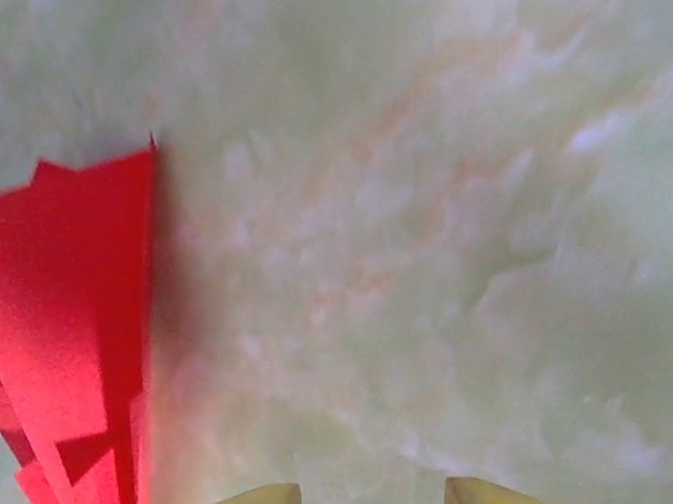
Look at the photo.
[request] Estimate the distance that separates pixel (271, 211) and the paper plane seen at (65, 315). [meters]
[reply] Straight line: 0.079 m.
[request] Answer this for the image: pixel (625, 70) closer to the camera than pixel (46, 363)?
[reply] Yes
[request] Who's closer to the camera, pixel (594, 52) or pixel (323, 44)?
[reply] Pixel (594, 52) is closer to the camera.
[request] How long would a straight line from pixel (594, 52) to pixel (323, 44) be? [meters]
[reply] Straight line: 0.088 m.
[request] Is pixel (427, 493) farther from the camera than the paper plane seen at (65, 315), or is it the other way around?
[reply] That would be the paper plane seen at (65, 315).
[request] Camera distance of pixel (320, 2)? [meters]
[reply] It's 0.211 m away.
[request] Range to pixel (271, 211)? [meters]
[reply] It's about 0.221 m away.
